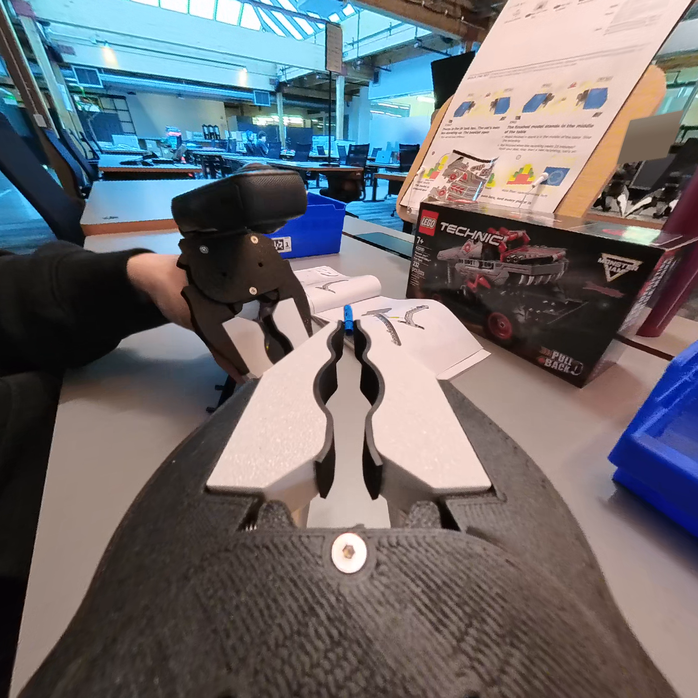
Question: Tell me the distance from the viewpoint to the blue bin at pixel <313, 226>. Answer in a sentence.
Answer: Measured from the camera, the blue bin at pixel <313, 226> is 24 inches away.

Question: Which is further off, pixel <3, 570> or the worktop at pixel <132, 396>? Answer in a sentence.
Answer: Of pixel <3, 570> and the worktop at pixel <132, 396>, the one with the larger depth is the worktop at pixel <132, 396>.

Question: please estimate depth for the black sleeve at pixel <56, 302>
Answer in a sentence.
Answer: The black sleeve at pixel <56, 302> appears at a camera distance of 10 inches.

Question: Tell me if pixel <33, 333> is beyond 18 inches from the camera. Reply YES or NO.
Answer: NO

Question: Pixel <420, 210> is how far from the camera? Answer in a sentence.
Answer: In this image, the depth of pixel <420, 210> is roughly 16 inches.

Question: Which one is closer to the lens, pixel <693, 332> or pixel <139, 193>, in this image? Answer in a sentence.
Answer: Of pixel <139, 193> and pixel <693, 332>, the one nearer the lens is pixel <693, 332>.

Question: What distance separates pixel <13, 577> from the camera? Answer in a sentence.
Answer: Measured from the camera, pixel <13, 577> is 7 inches away.

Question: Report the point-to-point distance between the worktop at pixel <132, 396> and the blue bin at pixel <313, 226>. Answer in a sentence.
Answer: As the crow flies, the worktop at pixel <132, 396> to the blue bin at pixel <313, 226> is 18 inches.

